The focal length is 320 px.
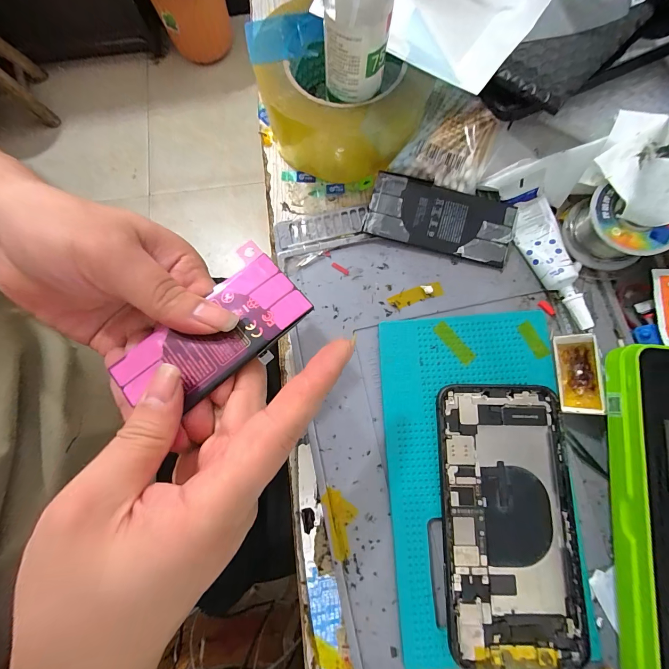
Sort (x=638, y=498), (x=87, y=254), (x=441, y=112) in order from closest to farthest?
(x=87, y=254)
(x=638, y=498)
(x=441, y=112)

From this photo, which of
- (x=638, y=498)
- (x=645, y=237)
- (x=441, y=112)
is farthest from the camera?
(x=441, y=112)

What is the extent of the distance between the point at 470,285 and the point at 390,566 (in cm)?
18.6

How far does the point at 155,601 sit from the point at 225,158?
1.284 meters

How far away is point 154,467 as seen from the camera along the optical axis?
132 millimetres

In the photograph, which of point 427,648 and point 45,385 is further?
point 45,385

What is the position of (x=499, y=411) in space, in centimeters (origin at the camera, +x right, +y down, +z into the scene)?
(10.2, 4.8, 19.6)

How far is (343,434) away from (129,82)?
1637mm

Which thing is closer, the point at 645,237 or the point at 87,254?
the point at 87,254

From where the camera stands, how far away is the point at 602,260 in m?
0.216

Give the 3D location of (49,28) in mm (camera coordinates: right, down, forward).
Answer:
(-1055, -1132, 1173)

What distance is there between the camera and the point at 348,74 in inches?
7.57

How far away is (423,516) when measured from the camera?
7.44 inches

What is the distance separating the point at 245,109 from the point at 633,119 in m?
1.221

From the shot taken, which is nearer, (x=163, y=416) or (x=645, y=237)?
(x=163, y=416)

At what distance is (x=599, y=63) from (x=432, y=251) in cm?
13.8

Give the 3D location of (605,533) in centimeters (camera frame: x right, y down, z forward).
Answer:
(16.4, 12.0, 19.2)

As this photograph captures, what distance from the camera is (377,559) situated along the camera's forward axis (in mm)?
190

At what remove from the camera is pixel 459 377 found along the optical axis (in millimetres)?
205

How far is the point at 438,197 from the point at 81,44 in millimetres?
1736

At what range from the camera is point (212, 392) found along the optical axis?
0.160m

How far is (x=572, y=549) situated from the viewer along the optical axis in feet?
0.593

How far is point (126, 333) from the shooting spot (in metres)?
0.179
